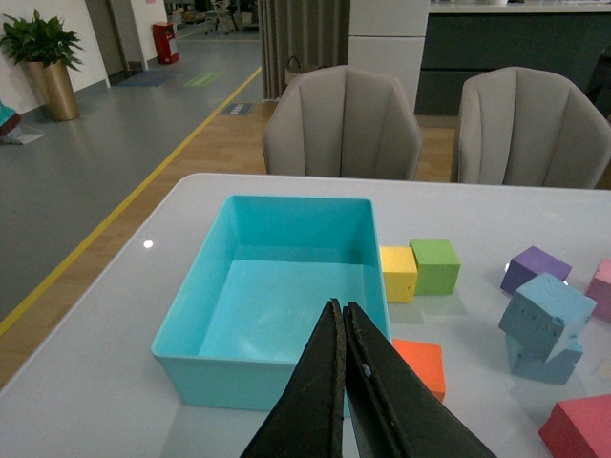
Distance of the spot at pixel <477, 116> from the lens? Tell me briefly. Depth: 96.9 centimetres.
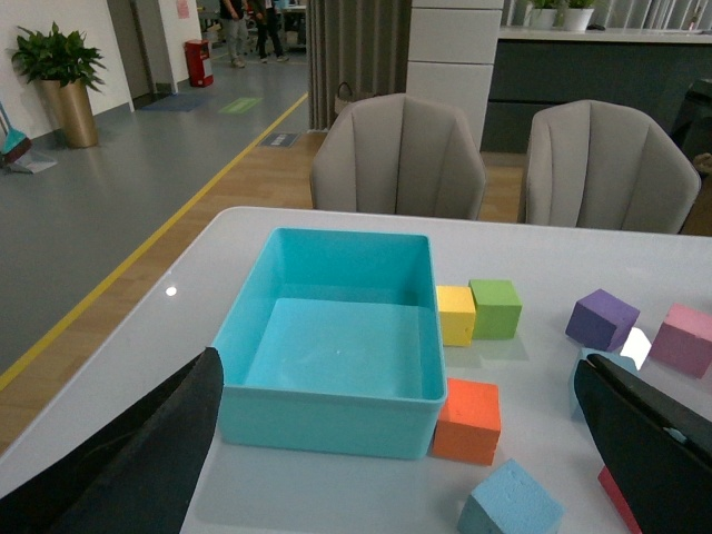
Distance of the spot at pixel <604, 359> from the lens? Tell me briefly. Depth: 9.5 centimetres.
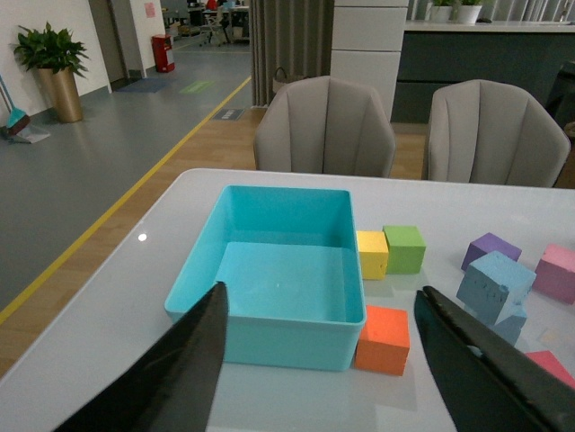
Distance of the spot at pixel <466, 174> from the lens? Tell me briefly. Depth: 105.6 centimetres.
